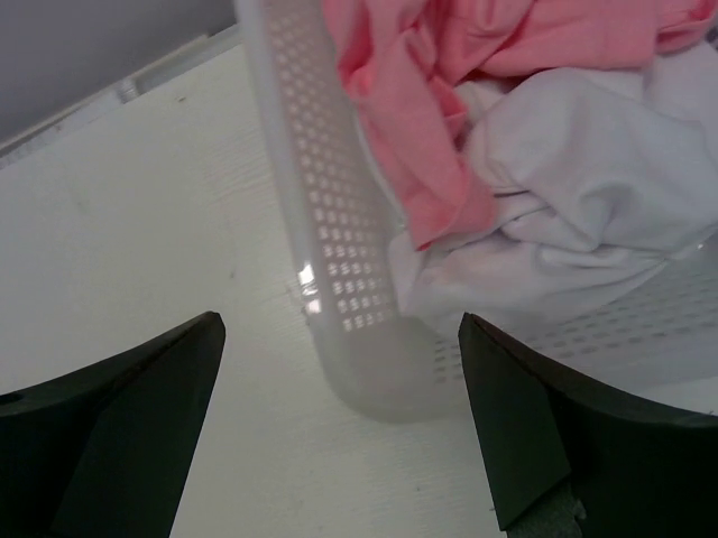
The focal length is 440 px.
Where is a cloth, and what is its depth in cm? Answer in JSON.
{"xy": [604, 154], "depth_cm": 20.7}
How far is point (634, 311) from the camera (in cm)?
22.8
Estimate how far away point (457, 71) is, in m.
0.253
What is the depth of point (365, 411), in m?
0.218
